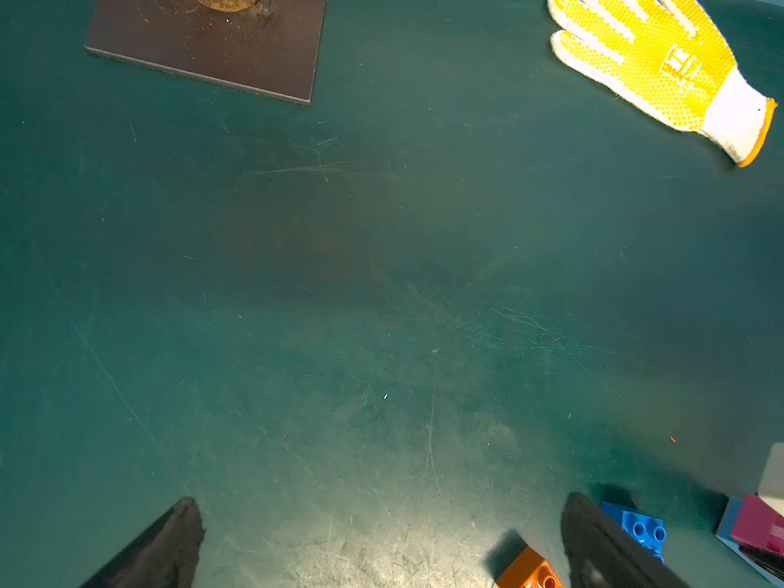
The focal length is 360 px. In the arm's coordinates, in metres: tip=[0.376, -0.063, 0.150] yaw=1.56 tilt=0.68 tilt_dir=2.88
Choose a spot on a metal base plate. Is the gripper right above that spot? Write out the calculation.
Metal base plate: pixel (253, 50)
Going straight down, the gripper lands at: (340, 414)
Error right in the picture: about -0.067 m
Error up in the picture: about 0.235 m
Picture right, in the arm's axes = (cos(yaw), sin(yaw)) = (cos(1.56), sin(1.56)) = (0.011, 1.000)
Picture up, in the arm's axes = (-sin(yaw), cos(yaw)) = (-1.000, 0.011)
Move = error right * picture right + error up * picture up = -0.067 * (0.011, 1.000) + 0.235 * (-1.000, 0.011) = (-0.236, -0.064) m
Goal = tip + move = (0.376, -0.063) + (-0.236, -0.064) = (0.140, -0.127) m
Length of the move = sqrt((-0.236)^2 + (-0.064)^2) = 0.245 m
Lined up (within 0.02 m)? 0.245 >= 0.02, so no
